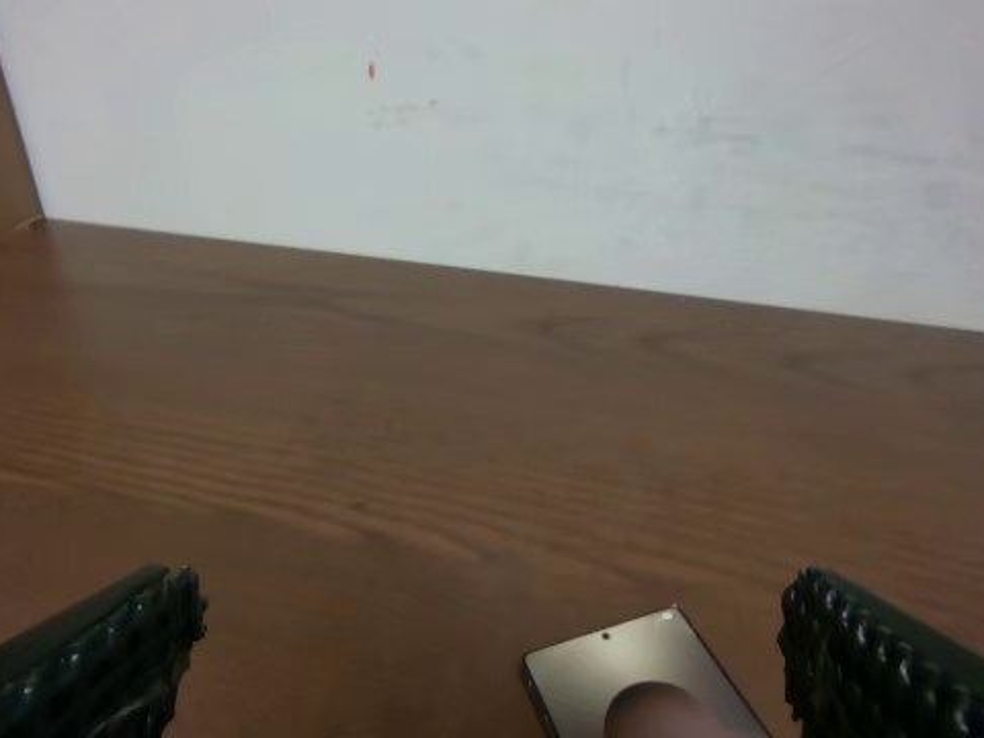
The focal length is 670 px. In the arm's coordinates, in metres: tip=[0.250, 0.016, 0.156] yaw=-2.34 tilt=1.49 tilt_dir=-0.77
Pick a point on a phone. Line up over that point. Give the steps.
Phone: pixel (632, 679)
Spot straight below the gripper: below the picture
Error right in the picture ≈ 0.067 m
Error up in the picture ≈ 0.101 m
Picture right, in the arm's axes = (cos(yaw), sin(yaw)) = (cos(-2.34), sin(-2.34)) = (-0.696, -0.718)
Picture up, in the arm's axes = (-sin(yaw), cos(yaw)) = (0.718, -0.696)
Move = error right × picture right + error up × picture up = 0.067 × (-0.696, -0.718) + 0.101 × (0.718, -0.696) = (0.026, -0.118) m
Target = tip + move = (0.250, 0.016) + (0.026, -0.118) = (0.276, -0.102) m
Distance to move = √(0.026² + (-0.118)²) = 0.121 m
Lined up already (within 0.02 m)? 0.121 ≥ 0.02, so no
